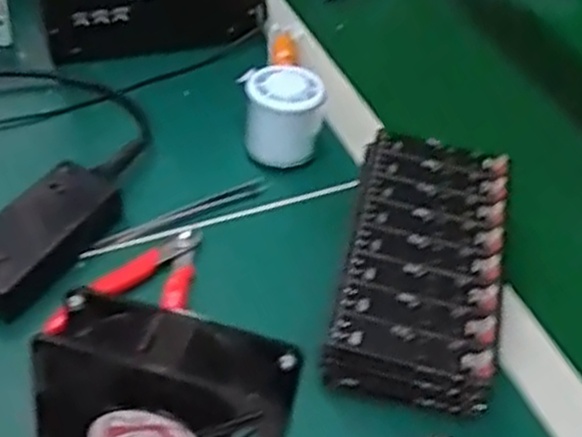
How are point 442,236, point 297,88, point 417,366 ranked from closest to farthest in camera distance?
point 417,366 < point 442,236 < point 297,88

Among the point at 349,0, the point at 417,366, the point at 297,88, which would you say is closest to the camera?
the point at 417,366

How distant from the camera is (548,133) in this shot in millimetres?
1024

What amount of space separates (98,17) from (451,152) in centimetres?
30.5

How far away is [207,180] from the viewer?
601 mm

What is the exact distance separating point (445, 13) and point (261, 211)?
0.45 m

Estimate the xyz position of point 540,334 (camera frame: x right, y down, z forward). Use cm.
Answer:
(15.2, 7.0, 49.8)

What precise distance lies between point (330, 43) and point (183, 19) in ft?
1.00

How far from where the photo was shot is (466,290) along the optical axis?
1.659 feet

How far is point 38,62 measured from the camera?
2.238 ft

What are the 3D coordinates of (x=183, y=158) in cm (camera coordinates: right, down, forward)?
(-8.1, -4.5, 61.1)

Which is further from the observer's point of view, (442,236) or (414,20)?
(414,20)

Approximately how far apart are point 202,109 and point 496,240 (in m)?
0.26

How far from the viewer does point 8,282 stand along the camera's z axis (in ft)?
1.63

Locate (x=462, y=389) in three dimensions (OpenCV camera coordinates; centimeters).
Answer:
(10.0, 10.0, 47.6)

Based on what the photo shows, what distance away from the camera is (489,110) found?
1.02 m

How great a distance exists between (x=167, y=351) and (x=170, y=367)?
11 mm

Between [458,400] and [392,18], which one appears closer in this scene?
[458,400]

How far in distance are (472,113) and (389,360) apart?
2.024 feet

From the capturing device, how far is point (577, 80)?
97.7 centimetres

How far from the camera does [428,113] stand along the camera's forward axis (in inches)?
40.28

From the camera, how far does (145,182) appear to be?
584 mm

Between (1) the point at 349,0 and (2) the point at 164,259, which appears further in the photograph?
(1) the point at 349,0
